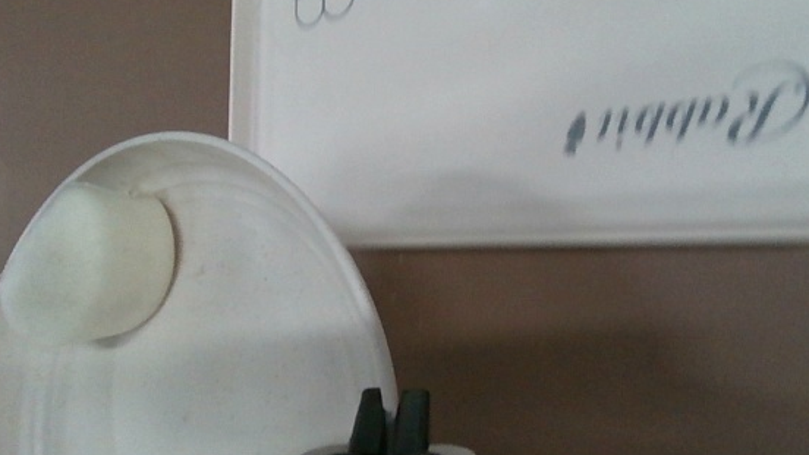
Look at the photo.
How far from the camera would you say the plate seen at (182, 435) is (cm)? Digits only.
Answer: 21.4
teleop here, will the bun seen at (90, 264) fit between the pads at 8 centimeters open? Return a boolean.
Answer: True
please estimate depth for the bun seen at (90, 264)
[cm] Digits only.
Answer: 20.7
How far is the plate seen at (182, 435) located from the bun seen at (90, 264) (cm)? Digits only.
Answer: 7.3
